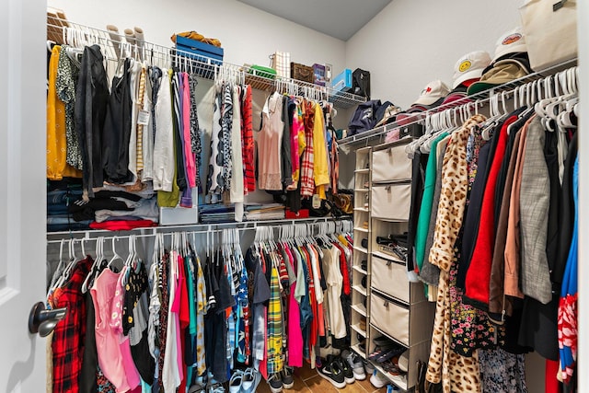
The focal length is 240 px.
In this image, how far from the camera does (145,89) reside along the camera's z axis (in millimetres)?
1293

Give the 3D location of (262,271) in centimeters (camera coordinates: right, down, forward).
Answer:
(-21, 51, 159)

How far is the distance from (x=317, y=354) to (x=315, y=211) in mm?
1142

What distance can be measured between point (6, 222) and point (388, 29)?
262 centimetres

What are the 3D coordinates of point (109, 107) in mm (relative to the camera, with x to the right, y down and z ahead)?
(-974, -469, 1238)

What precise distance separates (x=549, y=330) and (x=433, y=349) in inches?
19.2

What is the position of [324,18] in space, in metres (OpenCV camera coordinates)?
(0.28, -1.68, 2.23)

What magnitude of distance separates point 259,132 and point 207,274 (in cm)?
106

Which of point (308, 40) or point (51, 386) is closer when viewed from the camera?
point (51, 386)

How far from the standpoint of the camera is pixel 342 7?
210 cm

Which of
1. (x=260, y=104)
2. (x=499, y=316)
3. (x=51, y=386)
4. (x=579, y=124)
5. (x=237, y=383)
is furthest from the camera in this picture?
(x=260, y=104)

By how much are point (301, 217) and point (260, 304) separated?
2.39 feet

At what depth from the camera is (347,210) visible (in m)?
2.17

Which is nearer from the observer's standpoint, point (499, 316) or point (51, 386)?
point (499, 316)

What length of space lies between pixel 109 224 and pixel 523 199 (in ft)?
6.42

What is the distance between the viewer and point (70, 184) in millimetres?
1313

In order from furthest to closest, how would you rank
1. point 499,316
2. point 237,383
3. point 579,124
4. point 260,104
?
point 260,104
point 237,383
point 499,316
point 579,124

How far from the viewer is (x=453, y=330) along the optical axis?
1005mm

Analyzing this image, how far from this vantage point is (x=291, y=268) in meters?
1.69

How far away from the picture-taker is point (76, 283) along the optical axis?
1253 mm

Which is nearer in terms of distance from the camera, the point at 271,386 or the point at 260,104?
the point at 271,386

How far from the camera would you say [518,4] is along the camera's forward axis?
4.23ft

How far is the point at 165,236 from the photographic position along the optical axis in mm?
1692
